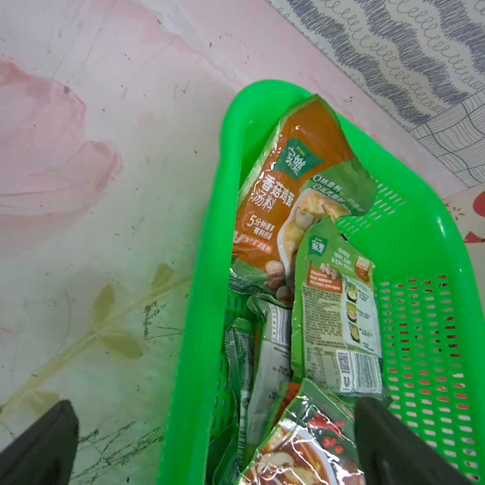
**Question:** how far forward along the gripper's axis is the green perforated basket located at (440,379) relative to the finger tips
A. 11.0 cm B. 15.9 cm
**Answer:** A

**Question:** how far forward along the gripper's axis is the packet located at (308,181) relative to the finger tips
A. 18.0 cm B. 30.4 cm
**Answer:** A

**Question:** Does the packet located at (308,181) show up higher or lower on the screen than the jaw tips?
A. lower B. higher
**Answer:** B

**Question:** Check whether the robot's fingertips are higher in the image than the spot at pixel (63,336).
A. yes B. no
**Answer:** B

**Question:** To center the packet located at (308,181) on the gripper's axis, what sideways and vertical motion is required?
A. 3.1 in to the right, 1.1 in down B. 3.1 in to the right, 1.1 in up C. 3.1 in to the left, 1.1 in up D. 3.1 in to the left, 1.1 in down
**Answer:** B

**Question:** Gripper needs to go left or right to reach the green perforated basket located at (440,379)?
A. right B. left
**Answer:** A

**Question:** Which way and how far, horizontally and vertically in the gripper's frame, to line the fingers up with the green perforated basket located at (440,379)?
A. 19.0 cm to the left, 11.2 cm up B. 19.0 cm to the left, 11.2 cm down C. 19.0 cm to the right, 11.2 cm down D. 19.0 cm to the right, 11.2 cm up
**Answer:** C

